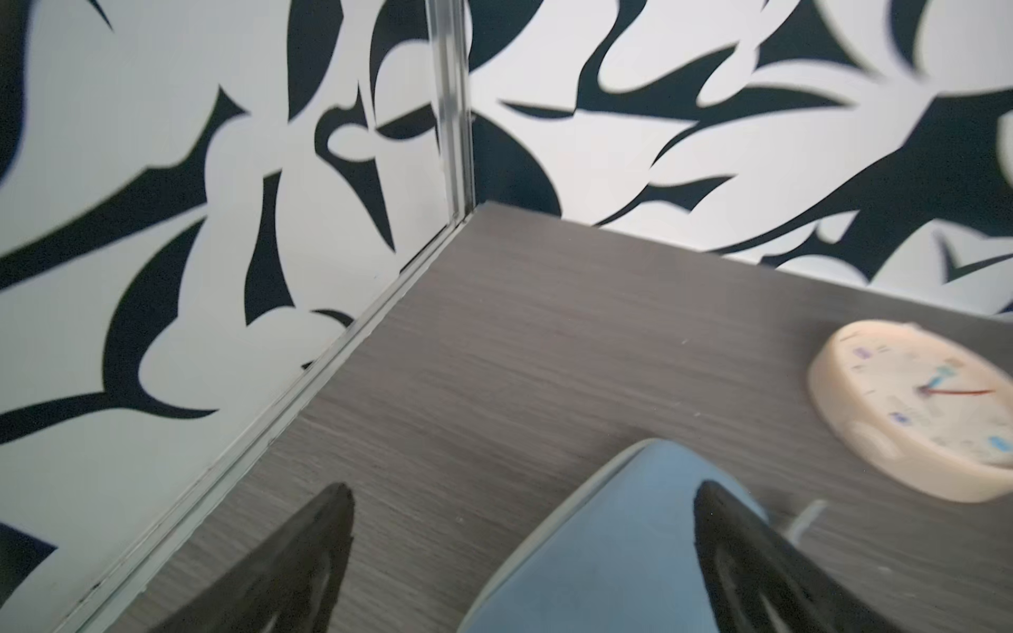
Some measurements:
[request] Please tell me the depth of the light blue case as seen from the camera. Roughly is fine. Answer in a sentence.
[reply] From the viewpoint of this photo, the light blue case is 17 cm away.
